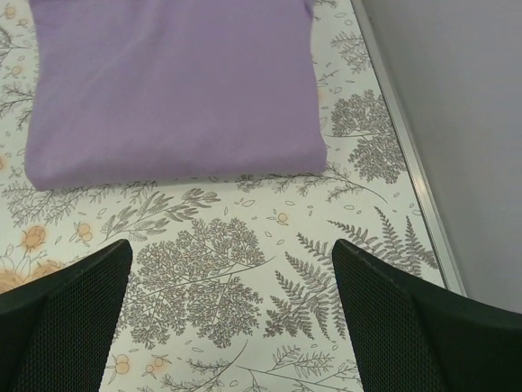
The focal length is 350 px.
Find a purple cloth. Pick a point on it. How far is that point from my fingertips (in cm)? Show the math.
Where the fingertips would meet: at (231, 248), depth ≈ 14.9 cm
Purple cloth: at (171, 80), depth ≈ 30.6 cm
Ahead = object depth - fingertip depth = 30.6 - 14.9 = 15.7 cm
Right of the fingertips ≈ -5.3 cm
Down from the fingertips ≈ -12.4 cm
Straight-line distance = sqrt(ahead^2 + right^2 + down^2) = sqrt(15.7^2 + (-5.3)^2 + (-12.4)^2) = 20.7 cm
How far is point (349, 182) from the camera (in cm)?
31.2
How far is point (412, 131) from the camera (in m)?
0.326
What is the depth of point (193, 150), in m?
0.288
